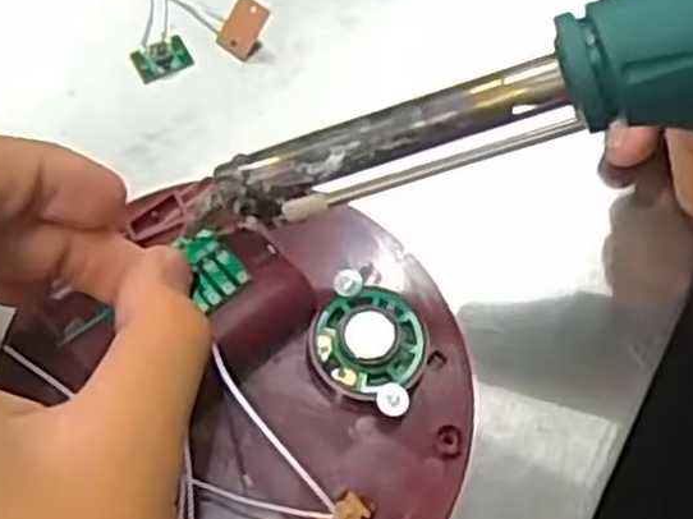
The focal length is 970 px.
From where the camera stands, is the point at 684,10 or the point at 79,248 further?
the point at 79,248

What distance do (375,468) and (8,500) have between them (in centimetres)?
10.2

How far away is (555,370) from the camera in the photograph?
38.1cm

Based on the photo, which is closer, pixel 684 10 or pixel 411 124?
pixel 684 10

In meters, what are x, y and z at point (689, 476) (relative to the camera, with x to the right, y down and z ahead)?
(0.126, 0.080, 0.371)

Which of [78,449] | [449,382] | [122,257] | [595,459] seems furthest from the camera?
[595,459]

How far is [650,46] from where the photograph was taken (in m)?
0.20

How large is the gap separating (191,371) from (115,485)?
0.103 feet

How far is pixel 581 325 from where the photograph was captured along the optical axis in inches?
15.06

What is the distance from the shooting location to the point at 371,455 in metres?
0.25

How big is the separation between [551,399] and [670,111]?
0.638 ft

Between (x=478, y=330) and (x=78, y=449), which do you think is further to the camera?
(x=478, y=330)

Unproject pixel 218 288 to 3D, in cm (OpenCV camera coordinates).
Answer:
(-3.3, 0.7, 24.8)

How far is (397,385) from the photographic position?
0.824 ft

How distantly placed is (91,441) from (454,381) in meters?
0.11

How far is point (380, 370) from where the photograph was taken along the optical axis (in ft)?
0.83

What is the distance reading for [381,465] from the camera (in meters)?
0.25

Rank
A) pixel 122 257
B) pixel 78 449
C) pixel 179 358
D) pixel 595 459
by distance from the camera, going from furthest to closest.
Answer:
1. pixel 595 459
2. pixel 122 257
3. pixel 179 358
4. pixel 78 449

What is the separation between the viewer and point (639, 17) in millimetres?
198

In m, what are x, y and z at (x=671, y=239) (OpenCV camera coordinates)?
(0.099, -0.006, 0.301)

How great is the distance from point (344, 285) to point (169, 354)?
2.76 inches

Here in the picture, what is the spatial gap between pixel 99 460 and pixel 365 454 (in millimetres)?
83

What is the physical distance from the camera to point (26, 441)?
17.9 cm
